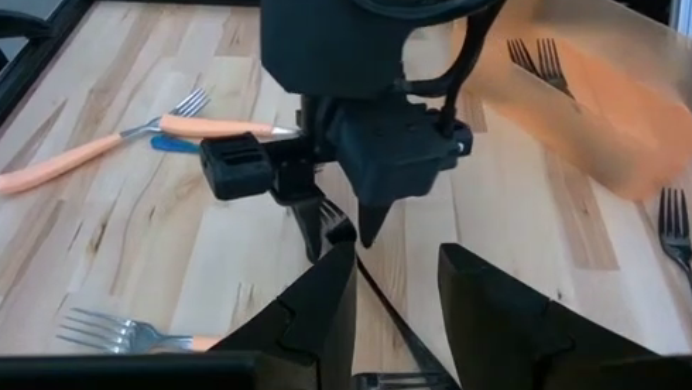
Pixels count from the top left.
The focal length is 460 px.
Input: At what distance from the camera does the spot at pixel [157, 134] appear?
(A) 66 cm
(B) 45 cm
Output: B
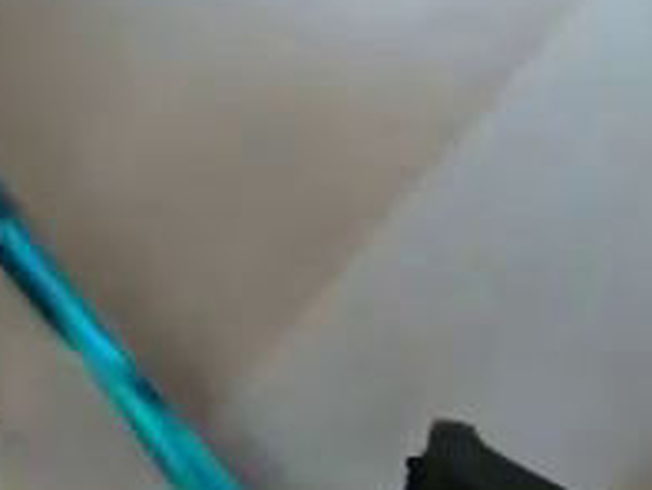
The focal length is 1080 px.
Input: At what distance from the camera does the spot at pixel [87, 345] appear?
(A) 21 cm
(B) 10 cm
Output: B
